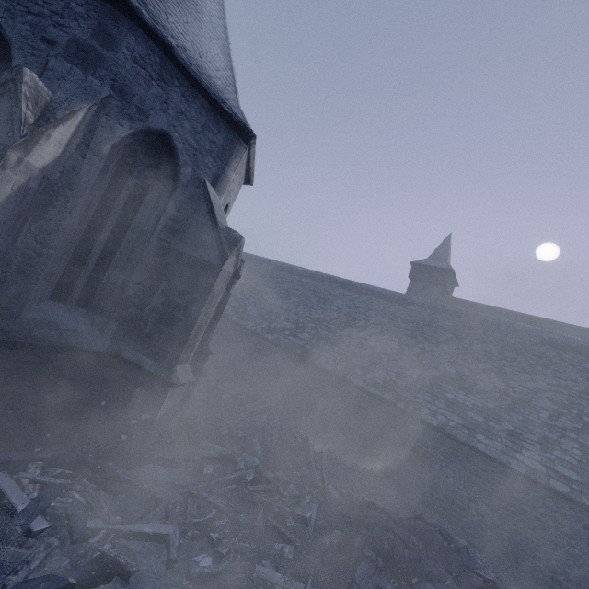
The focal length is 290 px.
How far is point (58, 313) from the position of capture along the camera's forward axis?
16.7 feet

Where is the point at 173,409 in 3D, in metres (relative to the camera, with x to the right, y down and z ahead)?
(-2.44, 2.33, 5.95)

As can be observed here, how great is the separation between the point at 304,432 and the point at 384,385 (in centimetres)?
414

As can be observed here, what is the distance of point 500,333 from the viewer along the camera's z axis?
15.4 meters

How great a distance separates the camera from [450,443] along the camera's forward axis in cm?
1053

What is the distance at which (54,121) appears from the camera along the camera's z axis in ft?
12.4

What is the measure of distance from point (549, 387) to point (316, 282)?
15.3 m

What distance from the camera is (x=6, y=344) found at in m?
4.32

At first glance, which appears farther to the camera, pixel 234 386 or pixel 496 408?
pixel 234 386

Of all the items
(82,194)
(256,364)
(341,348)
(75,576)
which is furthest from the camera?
(256,364)

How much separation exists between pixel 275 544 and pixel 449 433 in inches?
303

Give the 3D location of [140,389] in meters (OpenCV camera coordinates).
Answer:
(-2.90, 1.79, 5.53)

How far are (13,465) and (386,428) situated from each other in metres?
11.2

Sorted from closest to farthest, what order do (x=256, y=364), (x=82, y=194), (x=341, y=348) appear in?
(x=82, y=194) → (x=341, y=348) → (x=256, y=364)

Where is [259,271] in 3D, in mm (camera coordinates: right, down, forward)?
(-3188, -2112, 26500)

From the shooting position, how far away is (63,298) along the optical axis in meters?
5.25

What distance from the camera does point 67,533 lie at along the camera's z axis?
172 inches

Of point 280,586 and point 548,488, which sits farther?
point 548,488

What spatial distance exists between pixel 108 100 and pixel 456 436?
1308 cm

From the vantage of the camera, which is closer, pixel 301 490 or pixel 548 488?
pixel 301 490

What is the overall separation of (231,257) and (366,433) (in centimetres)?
1001

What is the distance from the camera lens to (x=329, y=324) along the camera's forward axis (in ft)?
57.6

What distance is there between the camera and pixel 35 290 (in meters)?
4.62
